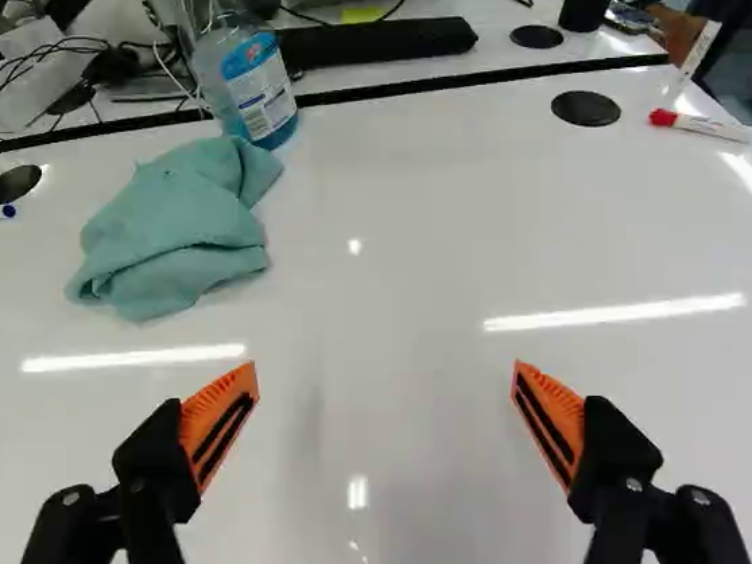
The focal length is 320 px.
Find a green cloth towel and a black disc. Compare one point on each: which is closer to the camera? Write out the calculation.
Green cloth towel: at (177, 234), depth ≈ 30.2 cm
Black disc: at (578, 107), depth ≈ 44.6 cm
Depths: 30.2 < 44.6
Closer: green cloth towel
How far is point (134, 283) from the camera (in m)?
0.300
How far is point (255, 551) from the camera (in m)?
0.209
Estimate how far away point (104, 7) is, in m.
0.579
